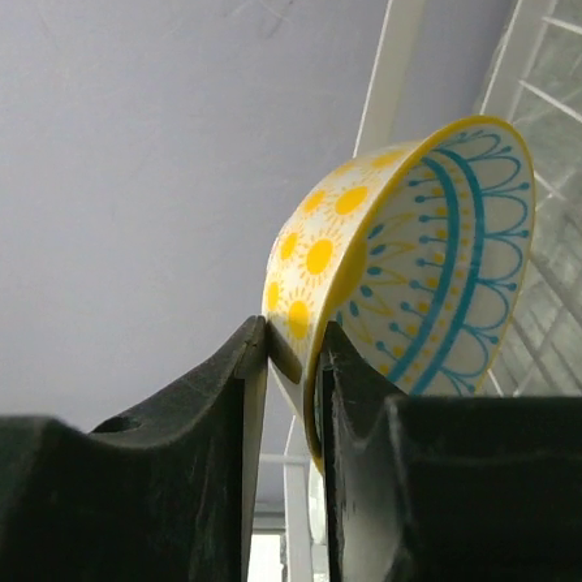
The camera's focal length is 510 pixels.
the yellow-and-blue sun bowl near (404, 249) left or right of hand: right
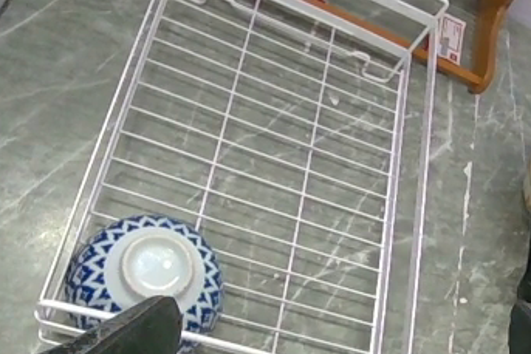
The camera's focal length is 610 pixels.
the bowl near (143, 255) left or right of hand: left
